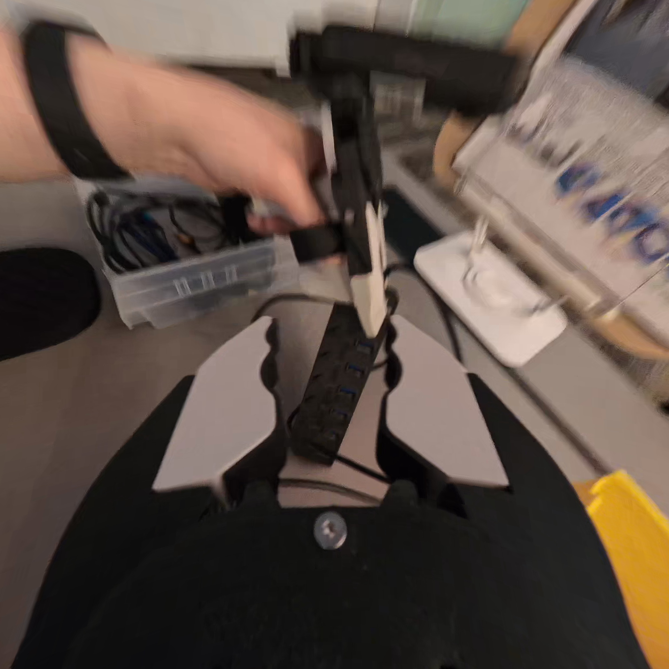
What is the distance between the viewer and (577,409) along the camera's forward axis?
0.369 meters

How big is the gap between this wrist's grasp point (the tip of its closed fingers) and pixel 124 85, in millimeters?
151

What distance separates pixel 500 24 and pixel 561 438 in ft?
16.279

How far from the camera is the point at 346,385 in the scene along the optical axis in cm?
22.8

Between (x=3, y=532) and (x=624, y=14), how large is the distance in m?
0.632

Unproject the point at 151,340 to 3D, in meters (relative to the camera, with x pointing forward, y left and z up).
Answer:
(0.300, 0.196, -0.007)

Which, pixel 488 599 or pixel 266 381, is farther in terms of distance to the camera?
pixel 266 381

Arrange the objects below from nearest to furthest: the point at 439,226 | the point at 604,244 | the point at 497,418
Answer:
1. the point at 497,418
2. the point at 604,244
3. the point at 439,226

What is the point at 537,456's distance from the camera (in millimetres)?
67

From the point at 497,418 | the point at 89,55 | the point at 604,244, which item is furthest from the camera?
the point at 604,244

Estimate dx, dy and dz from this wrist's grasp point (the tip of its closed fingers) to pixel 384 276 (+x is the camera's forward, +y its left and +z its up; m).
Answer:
(0.077, -0.041, 0.039)

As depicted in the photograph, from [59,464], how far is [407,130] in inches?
116.24

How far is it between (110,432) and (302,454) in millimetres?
174

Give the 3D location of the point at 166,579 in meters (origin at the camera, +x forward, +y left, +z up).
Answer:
(0.044, 0.027, -0.039)

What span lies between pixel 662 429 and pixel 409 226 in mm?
460

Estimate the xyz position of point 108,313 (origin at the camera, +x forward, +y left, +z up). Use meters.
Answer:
(0.305, 0.246, 0.023)

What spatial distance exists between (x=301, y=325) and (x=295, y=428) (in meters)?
0.139

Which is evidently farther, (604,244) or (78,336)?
(78,336)

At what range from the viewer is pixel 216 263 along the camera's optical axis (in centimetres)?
25.4

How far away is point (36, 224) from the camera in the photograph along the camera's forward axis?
340 millimetres

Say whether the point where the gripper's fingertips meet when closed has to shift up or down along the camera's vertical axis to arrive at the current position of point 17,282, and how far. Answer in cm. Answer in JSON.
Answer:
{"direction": "up", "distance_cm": 4.6}

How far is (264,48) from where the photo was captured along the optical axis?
2.280 m

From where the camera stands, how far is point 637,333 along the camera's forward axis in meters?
0.254

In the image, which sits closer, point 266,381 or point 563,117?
point 266,381

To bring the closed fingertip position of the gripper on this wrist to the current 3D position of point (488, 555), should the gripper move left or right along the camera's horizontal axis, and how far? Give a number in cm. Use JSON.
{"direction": "right", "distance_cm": 2.7}

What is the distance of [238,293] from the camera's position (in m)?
0.323

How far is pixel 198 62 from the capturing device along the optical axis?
6.989 feet
